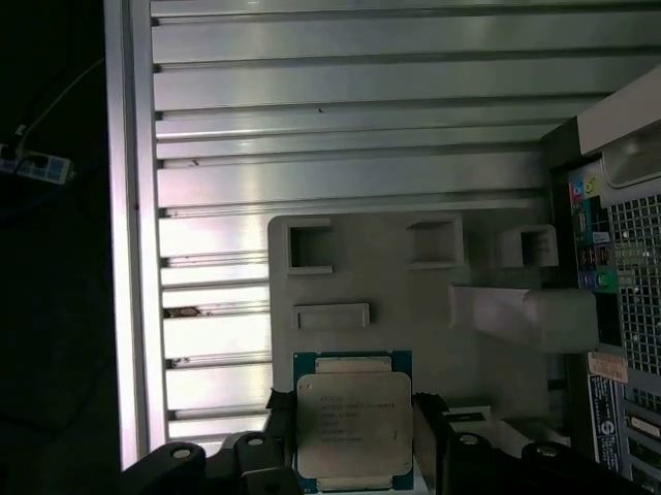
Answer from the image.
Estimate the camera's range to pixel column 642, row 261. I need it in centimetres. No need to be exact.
26cm
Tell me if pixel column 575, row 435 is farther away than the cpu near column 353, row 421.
yes
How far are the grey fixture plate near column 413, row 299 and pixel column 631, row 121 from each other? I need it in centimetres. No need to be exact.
18cm
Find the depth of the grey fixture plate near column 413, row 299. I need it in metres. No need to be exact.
0.32m
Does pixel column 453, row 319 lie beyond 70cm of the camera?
no
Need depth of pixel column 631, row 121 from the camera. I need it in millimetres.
239mm
